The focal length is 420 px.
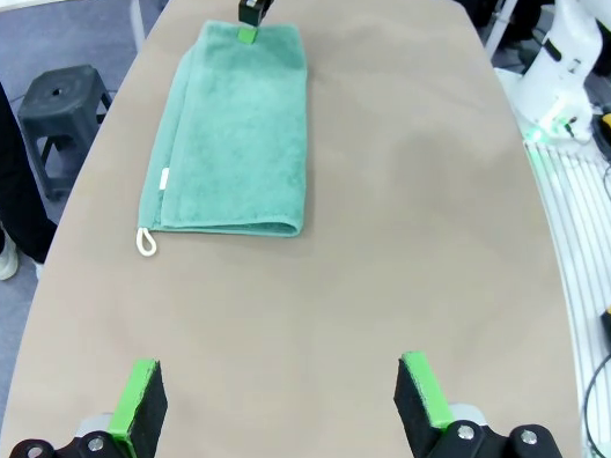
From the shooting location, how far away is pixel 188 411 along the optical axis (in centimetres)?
33.5

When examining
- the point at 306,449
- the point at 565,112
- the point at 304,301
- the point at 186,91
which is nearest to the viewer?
the point at 306,449

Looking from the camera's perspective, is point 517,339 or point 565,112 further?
point 565,112

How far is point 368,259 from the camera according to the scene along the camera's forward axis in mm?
436

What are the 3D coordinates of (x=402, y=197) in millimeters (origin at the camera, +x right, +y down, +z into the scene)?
(114, -38, 485)

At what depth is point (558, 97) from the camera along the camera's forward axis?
0.729 meters

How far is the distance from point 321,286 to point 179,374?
16.1 centimetres

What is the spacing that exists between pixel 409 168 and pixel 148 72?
399mm

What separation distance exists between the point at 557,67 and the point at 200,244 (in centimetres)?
74.7

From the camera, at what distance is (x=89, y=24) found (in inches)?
82.41

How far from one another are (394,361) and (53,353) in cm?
33.1

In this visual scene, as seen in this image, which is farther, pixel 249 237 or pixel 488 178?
pixel 488 178

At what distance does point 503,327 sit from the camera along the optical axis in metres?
0.410

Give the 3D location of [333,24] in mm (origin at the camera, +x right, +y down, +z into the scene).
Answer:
(53, -357, 675)

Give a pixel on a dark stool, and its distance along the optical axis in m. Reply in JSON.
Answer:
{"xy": [67, 95], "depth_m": 1.182}

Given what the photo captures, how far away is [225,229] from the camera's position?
0.436 meters

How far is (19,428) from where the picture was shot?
0.298 metres

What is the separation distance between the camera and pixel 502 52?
215.0 centimetres
